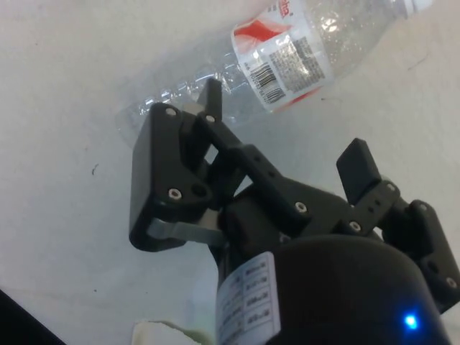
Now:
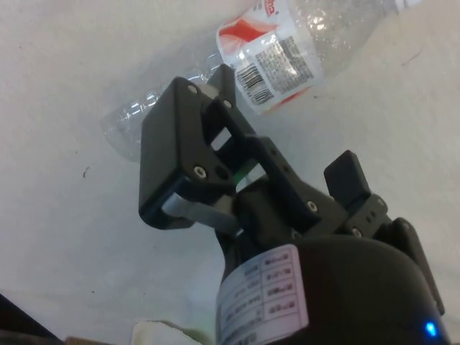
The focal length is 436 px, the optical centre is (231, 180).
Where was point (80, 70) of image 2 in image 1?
[95, 67]
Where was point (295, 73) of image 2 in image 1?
[307, 73]
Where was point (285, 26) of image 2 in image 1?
[299, 27]
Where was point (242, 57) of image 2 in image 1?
[256, 57]
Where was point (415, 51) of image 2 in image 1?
[422, 56]
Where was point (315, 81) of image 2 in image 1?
[326, 81]
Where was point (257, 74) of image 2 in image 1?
[270, 73]
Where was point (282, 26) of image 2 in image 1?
[295, 27]
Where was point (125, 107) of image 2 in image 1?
[139, 104]
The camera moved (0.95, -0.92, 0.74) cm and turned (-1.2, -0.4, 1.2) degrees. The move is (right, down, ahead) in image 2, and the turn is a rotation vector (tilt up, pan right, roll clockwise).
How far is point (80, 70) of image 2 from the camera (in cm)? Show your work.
In image 1: (95, 67)
Lens distortion: small
With the camera's turn undone = (95, 67) rotated by (1.2, 0.4, -1.2) degrees = (95, 60)
Parallax in x = 95 − 80 = 15 px
Pixels from centre = 95 − 231 = -136 px
Depth = (focal length × move right − pixels from centre × move ahead) ÷ parallax = (436 × 0.95 − (-136) × 0.74) ÷ 15 = (414.2 − (-100.64)) ÷ 15 = 514.84 ÷ 15 = 34.3 cm
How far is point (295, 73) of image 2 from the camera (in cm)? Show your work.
In image 1: (307, 73)
Lens distortion: small
With the camera's turn undone = (307, 73) rotated by (1.2, 0.4, -1.2) degrees = (308, 62)
Parallax in x = 308 − 295 = 13 px
Pixels from centre = 308 − 231 = 77 px
Depth = (focal length × move right − pixels from centre × move ahead) ÷ parallax = (436 × 0.95 − 77 × 0.74) ÷ 13 = (414.2 − 56.98) ÷ 13 = 357.22 ÷ 13 = 27.5 cm
